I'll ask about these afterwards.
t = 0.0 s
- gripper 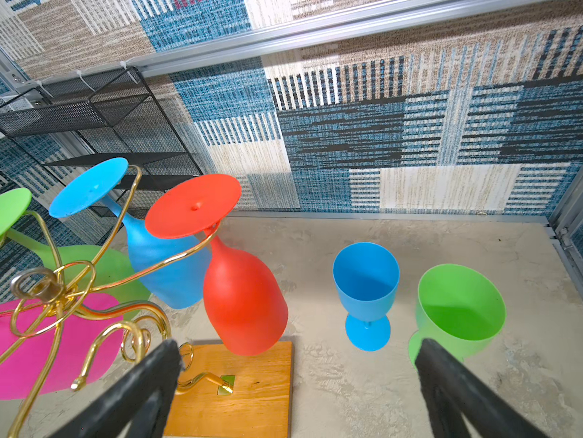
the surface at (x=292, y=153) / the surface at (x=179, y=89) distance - 11 inches.
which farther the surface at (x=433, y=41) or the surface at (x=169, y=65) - The surface at (x=169, y=65).
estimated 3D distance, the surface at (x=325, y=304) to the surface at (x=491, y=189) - 16 inches.
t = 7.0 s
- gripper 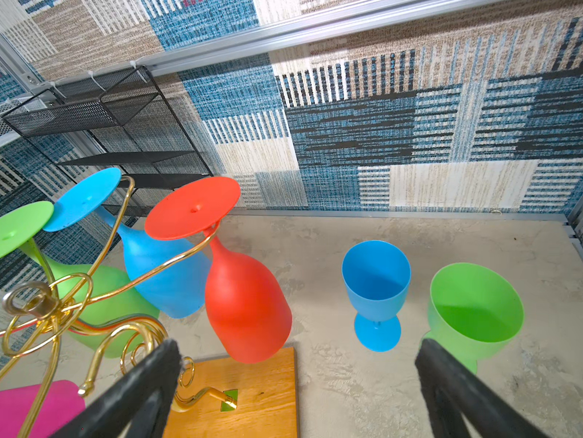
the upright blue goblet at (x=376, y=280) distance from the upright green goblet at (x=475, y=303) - 5 inches.
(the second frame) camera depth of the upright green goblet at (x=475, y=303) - 12 inches.
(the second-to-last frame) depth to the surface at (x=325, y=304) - 19 inches.
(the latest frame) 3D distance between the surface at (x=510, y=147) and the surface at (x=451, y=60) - 8 inches.
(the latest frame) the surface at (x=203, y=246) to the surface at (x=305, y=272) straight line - 15 inches.
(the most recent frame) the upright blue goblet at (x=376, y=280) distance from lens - 14 inches.
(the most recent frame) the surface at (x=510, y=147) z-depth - 17 inches.
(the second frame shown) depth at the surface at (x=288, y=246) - 23 inches.
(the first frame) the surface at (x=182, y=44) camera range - 18 inches.
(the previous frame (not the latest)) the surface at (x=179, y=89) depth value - 21 inches.
